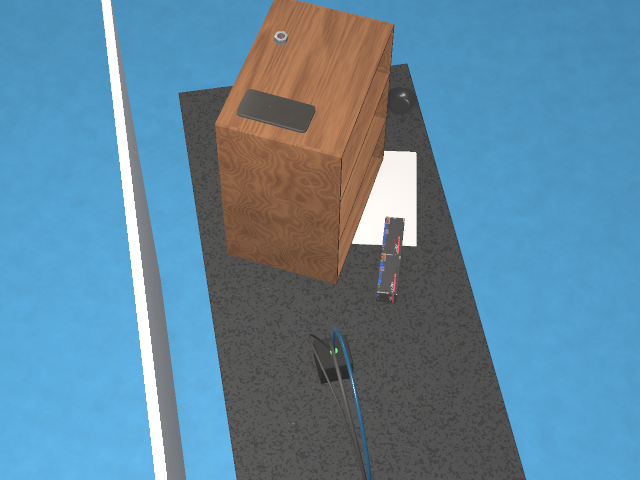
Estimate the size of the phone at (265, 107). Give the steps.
Real span ≈ 14.9 cm
Endpoints: (241, 101), (311, 120)
Apparent span = sqrt((311 - 241)^2 + (120 - 101)^2) = 73 px
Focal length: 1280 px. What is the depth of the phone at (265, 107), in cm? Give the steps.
Distance from the camera = focal length * real span / apparent span = 1280 * 14.9 / 73 = 261.3 cm
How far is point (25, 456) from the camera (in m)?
3.638
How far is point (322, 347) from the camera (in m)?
2.768
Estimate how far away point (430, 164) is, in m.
3.134
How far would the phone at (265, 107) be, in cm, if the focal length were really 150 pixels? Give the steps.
Distance from the camera = focal length * real span / apparent span = 150 * 14.9 / 73 = 30.6 cm
